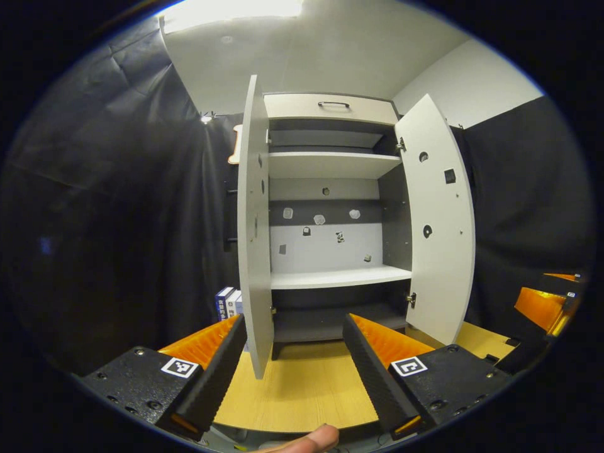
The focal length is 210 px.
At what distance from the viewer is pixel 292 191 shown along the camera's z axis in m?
0.768

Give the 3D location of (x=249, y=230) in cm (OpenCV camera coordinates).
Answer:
(-8.7, 0.8, 32.4)

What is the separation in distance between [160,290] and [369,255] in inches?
34.64

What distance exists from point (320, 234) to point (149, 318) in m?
0.779

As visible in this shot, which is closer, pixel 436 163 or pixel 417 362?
pixel 417 362

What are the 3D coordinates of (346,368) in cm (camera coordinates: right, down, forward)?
(15.6, 53.0, 49.6)

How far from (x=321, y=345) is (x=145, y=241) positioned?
2.604 ft

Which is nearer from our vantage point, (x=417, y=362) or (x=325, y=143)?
(x=417, y=362)

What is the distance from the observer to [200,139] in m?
0.917

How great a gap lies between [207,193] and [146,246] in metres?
0.422

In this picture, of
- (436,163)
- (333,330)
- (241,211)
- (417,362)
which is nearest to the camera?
(417,362)

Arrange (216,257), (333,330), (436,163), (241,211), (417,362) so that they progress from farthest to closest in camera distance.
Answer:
(216,257) > (333,330) > (436,163) > (241,211) > (417,362)

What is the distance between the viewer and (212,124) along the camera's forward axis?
0.925 metres

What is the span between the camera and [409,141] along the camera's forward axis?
515 mm

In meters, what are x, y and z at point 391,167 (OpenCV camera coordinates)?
(0.320, -0.240, 0.638)

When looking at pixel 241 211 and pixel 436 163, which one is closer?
pixel 241 211

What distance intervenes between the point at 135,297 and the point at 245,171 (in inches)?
25.23

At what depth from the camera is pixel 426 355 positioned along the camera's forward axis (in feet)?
0.221

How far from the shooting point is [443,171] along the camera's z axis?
403mm

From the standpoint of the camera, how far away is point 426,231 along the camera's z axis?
0.497m

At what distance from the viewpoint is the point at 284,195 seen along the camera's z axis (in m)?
0.764

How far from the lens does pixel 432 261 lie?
0.470 meters

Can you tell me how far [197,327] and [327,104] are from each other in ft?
3.894
